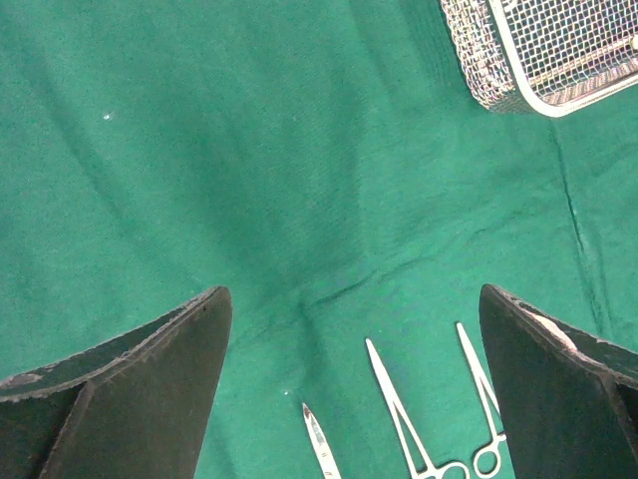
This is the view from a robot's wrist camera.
| depth to the spot at 194,378 | 4.6 inches |
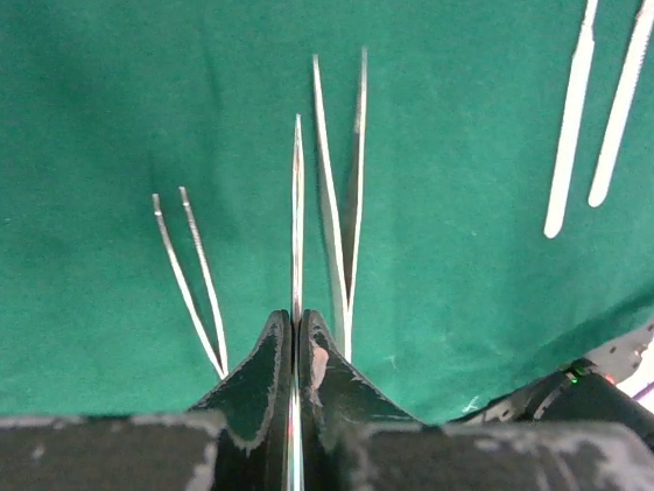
| depth to the spot at 538,1 | 7.4 inches |
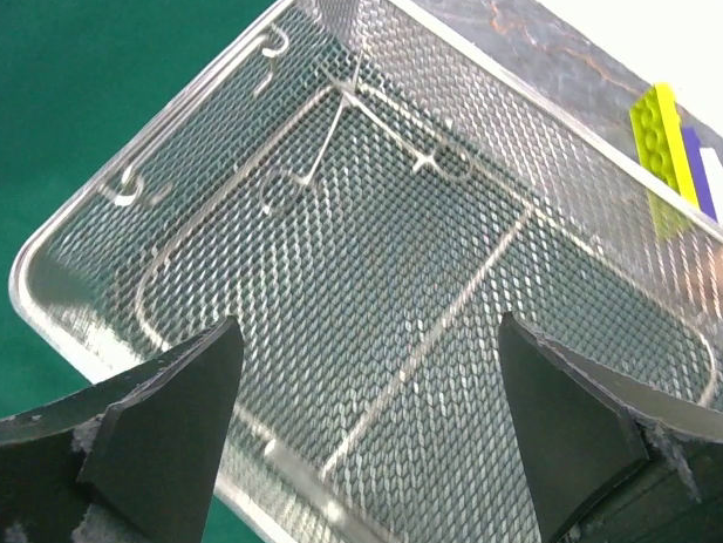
| depth to the spot at 52,386 | 11.4 inches |
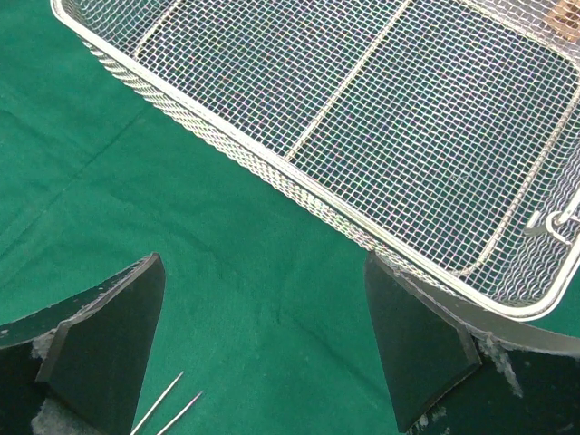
| depth to the spot at 121,314 | 4.1 inches |
